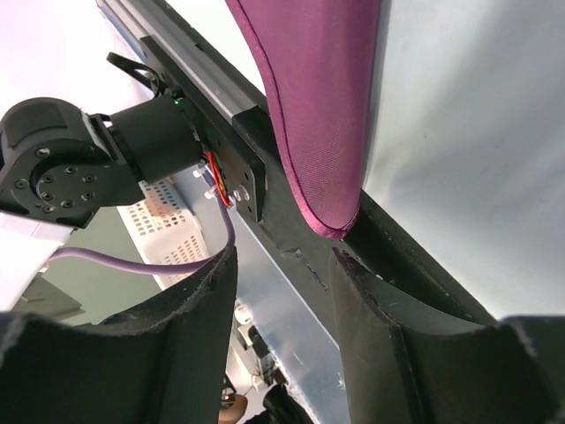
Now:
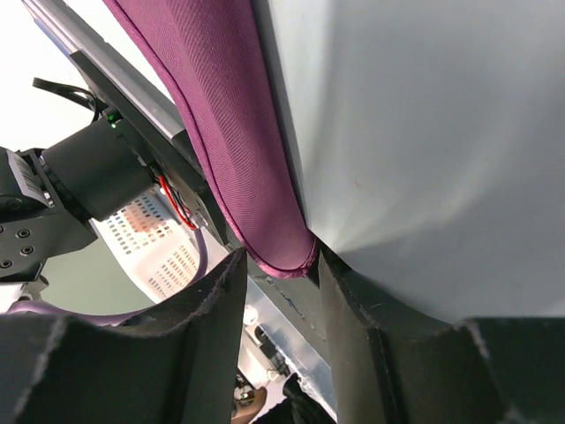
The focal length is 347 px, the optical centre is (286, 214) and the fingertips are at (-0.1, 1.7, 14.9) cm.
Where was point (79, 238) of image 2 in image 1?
[132, 193]
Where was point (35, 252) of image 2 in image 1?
[94, 198]
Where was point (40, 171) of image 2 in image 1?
[105, 132]
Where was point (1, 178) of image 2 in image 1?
[77, 129]
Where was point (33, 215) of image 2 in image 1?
[101, 164]
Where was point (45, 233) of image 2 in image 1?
[106, 182]
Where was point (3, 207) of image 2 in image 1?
[79, 151]
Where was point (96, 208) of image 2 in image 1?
[149, 171]
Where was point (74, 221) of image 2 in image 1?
[131, 176]
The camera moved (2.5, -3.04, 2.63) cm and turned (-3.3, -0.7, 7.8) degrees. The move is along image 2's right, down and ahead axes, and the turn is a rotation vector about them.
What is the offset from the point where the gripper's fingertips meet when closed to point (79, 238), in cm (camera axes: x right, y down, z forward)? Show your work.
Same point in image 1: (132, 193)
Lens distortion: small
Corrected for the turn = (132, 193) rotated by (3.3, 0.7, -7.8) degrees = (134, 194)
Parallax in x = 134 − 79 = 55 px
Pixels from centre = 134 − 286 = -152 px
Depth = (focal length × move right − pixels from centre × move ahead) / parallax = (347 × 2.5 − (-152) × 2.63) / 55 = (867.5 − (-399.76)) / 55 = 1267.26 / 55 = 23.0 cm
Right of the camera ≈ -13.8 cm
Down from the camera ≈ 1.7 cm
From the fingertips = (right, down, depth) − fingertips = (-13.8, 1.7, 23.0) − (-0.1, 1.7, 14.9) = (-13.7, 0.0, 8.1) cm
If I closed now, would that point be between the fingertips? no
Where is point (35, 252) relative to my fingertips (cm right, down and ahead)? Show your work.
Same point in image 1: (94, 198)
Lens distortion: small
Corrected for the turn = (94, 198) rotated by (3.3, 0.7, -7.8) degrees = (97, 204)
Parallax in x = 97 − 35 = 62 px
Pixels from centre = 97 − 286 = -189 px
Depth = (focal length × move right − pixels from centre × move ahead) / parallax = (347 × 2.5 − (-189) × 2.63) / 62 = (867.5 − (-497.07)) / 62 = 1364.57 / 62 = 22.0 cm
Right of the camera ≈ -16.2 cm
Down from the camera ≈ 2.4 cm
From the fingertips = (right, down, depth) − fingertips = (-16.2, 2.4, 22.0) − (-0.1, 1.7, 14.9) = (-16.1, 0.7, 7.1) cm
If I closed now, would that point be between the fingertips? no
